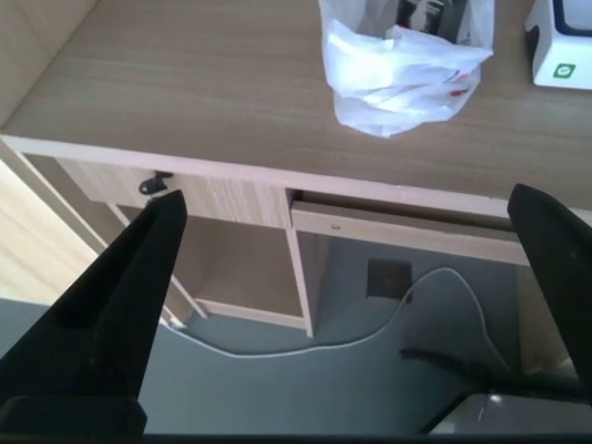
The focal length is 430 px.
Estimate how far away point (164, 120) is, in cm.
42.6
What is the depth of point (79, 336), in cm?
8.0
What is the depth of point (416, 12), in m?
0.393
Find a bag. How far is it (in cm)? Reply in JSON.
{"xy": [402, 75], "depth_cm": 36.0}
